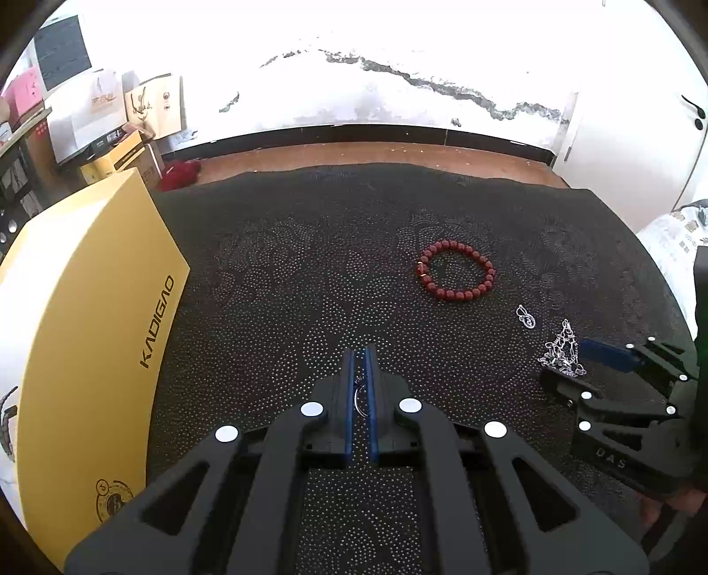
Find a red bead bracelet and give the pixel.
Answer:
(456, 270)

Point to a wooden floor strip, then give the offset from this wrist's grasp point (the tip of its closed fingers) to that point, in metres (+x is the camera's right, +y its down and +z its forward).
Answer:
(376, 155), offset (0.107, -0.685, 1.096)

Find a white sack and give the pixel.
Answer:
(673, 239)

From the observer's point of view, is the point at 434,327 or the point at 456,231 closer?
the point at 434,327

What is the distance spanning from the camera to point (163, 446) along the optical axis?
0.12m

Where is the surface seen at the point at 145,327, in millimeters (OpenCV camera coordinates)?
(-141, 27, 142)

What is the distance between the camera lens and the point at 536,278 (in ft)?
0.69

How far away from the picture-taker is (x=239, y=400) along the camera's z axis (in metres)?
0.15

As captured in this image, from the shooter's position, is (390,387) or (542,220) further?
(542,220)

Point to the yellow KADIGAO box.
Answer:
(89,319)

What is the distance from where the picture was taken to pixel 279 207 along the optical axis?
0.26 meters

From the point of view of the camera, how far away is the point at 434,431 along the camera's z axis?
0.07 metres

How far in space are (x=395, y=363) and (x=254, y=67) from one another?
1.44 m

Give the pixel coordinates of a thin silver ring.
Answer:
(361, 400)

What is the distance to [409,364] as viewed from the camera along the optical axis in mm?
167

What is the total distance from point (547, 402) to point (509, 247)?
150 mm

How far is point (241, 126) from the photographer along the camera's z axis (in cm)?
117.3

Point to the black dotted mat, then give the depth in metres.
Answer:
(310, 274), 0.210 metres

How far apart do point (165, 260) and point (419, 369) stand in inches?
7.76

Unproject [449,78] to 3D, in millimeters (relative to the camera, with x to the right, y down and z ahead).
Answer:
(483, -1070, 1023)

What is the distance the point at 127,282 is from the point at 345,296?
6.02 inches

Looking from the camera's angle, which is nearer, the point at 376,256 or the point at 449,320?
the point at 449,320

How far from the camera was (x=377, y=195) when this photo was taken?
0.27m
